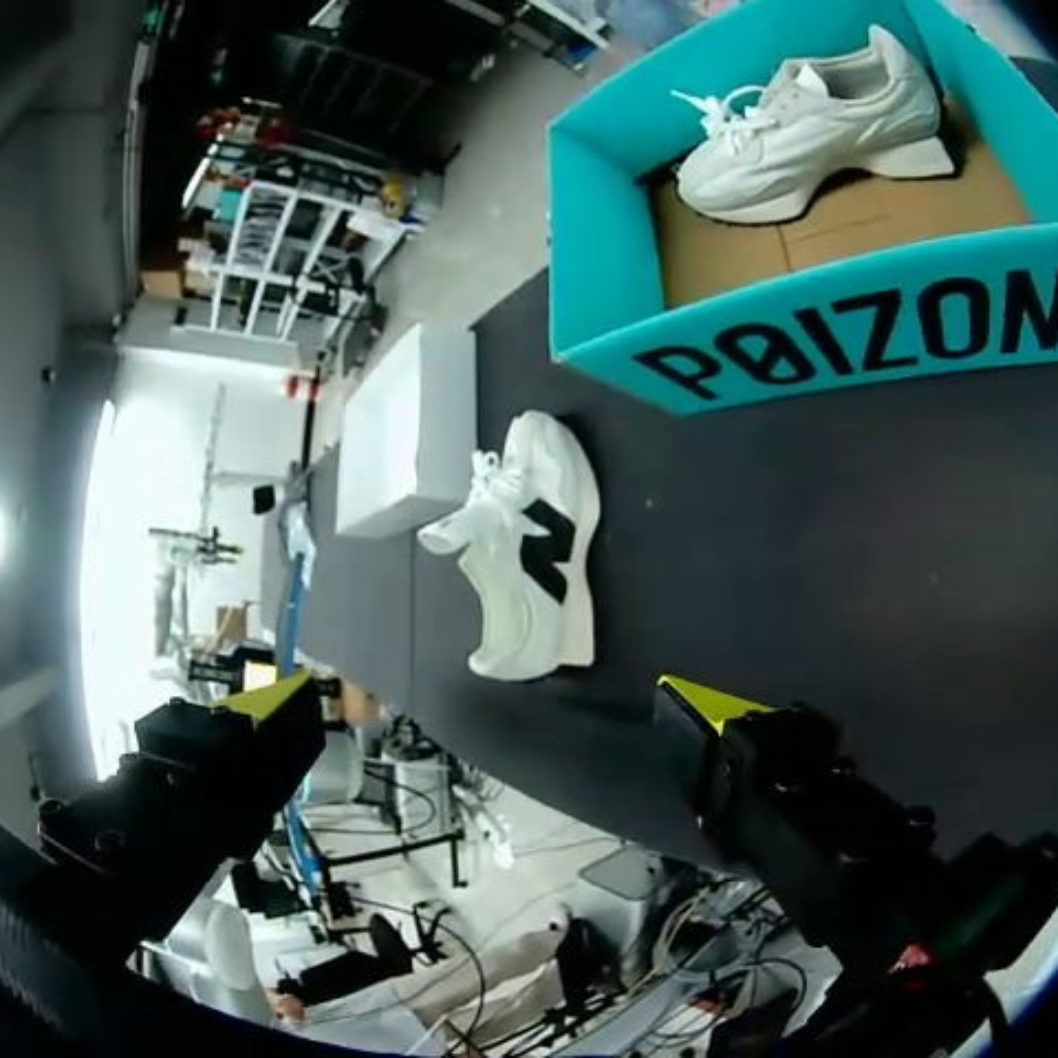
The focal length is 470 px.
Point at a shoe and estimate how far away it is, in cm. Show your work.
Pixel: (523, 527)
Endpoints: (426, 546), (587, 546)
Apparent size = 587 − 426 = 161 px
Actual size ≈ 16.3 cm
Distance = focal length × actual size ÷ apparent size = 470 × 16.3 ÷ 161 = 47.6 cm
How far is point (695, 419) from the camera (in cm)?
38.8
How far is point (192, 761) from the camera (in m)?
0.061
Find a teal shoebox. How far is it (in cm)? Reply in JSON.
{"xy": [774, 307], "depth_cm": 19.6}
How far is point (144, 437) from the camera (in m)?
3.770
